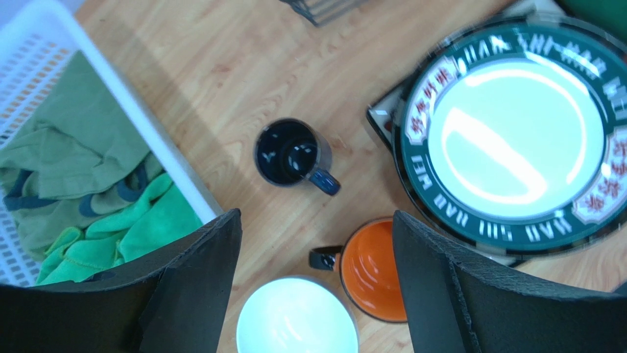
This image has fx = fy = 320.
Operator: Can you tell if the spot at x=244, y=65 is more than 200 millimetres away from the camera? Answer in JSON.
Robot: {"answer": true}
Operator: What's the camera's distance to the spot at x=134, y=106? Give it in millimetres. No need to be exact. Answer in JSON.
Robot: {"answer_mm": 300}
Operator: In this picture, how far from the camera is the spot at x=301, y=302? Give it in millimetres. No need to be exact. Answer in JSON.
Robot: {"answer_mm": 328}
